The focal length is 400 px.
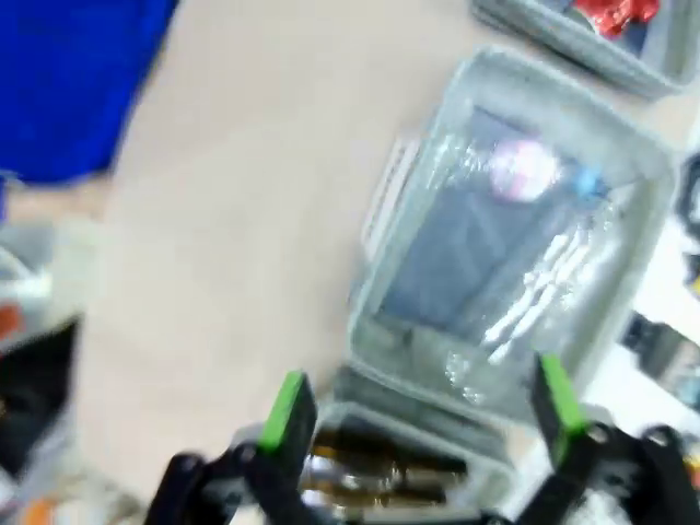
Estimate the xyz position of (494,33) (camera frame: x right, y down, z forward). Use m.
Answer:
(0.145, -0.235, 0.330)

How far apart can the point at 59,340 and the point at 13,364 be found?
0.21m

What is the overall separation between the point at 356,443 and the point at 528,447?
21.2 centimetres

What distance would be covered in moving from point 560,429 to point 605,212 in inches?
12.64

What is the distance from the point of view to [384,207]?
37.4 centimetres

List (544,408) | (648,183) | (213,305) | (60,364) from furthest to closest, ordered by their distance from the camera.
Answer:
(60,364) > (213,305) > (648,183) > (544,408)

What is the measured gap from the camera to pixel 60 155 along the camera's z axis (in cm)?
39.9

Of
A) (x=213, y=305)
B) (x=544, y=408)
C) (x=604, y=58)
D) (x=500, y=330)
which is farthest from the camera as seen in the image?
(x=213, y=305)

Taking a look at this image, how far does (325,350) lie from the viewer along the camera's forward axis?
0.42 meters

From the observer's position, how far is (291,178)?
39.2 cm

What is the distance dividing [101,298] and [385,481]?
42.3 centimetres

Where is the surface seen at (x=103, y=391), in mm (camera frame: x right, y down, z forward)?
(-365, 181, 489)

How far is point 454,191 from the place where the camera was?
1.211 feet

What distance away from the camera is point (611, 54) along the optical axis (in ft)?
0.80

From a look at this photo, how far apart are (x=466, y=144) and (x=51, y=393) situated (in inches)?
38.38

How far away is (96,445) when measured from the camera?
517mm

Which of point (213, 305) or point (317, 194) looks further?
point (213, 305)

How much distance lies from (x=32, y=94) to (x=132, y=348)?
0.34 metres

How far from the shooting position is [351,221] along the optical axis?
392 mm

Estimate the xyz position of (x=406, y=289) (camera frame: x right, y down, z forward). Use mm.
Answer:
(56, 21, 390)

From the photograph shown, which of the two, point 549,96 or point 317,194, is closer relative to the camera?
point 549,96

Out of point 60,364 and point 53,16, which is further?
point 60,364

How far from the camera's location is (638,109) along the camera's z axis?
1.048ft
